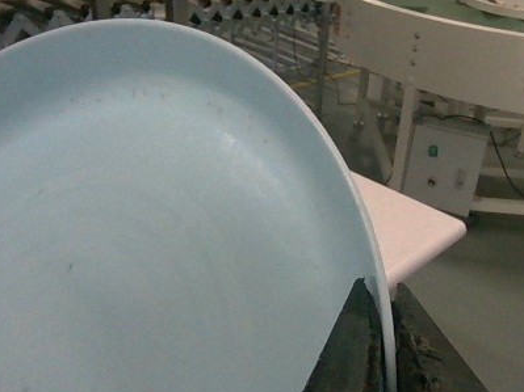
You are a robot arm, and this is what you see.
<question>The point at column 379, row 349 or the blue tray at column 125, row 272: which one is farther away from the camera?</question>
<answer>The blue tray at column 125, row 272.</answer>
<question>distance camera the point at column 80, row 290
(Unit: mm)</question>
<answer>About 141 mm.</answer>
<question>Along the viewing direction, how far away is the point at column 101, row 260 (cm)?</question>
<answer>About 14.1 cm.</answer>
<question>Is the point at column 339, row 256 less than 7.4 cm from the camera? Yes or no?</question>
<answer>No.</answer>
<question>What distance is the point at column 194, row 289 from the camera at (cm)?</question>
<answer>About 12.7 cm.</answer>
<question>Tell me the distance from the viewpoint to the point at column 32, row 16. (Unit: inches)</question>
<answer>About 65.2 in.</answer>
